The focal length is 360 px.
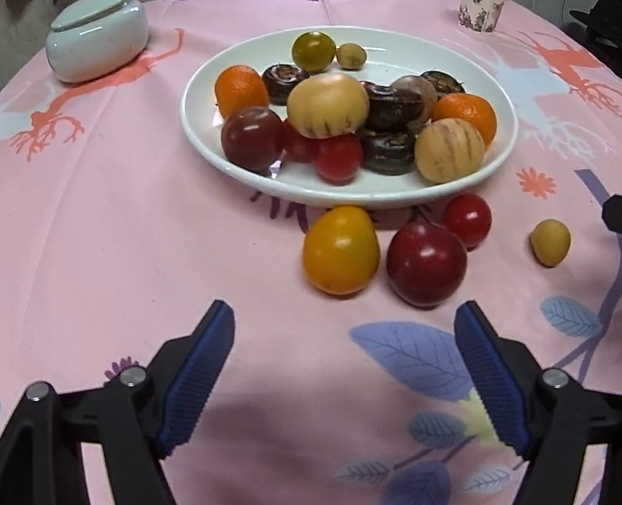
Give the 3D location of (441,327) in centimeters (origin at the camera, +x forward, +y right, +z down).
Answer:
(17.0, 6.4, 3.8)

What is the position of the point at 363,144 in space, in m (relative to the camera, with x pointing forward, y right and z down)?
(0.211, 0.032, -0.066)

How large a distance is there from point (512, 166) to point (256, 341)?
0.219 m

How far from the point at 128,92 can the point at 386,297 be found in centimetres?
30.5

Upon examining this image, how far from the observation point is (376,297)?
0.182 metres

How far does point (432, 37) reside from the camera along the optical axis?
0.369m

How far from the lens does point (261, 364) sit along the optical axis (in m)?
0.163

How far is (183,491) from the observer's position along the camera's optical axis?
0.414 ft

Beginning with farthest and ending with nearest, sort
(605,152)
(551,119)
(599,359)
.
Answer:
(551,119), (605,152), (599,359)

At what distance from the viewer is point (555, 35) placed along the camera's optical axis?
40.4 centimetres

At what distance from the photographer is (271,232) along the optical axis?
0.675 ft

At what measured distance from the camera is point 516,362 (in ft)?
0.260

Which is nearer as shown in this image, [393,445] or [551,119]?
[393,445]

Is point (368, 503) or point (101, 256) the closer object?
point (368, 503)

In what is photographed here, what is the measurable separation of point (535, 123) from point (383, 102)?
0.616ft

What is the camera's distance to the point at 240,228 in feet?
0.683

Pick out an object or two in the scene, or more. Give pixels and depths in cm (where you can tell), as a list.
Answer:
- small tan fruit [549,242]: 17.6 cm
- white plate [202,129]
- yellow tomato [341,248]: 16.4 cm

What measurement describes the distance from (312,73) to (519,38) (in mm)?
343
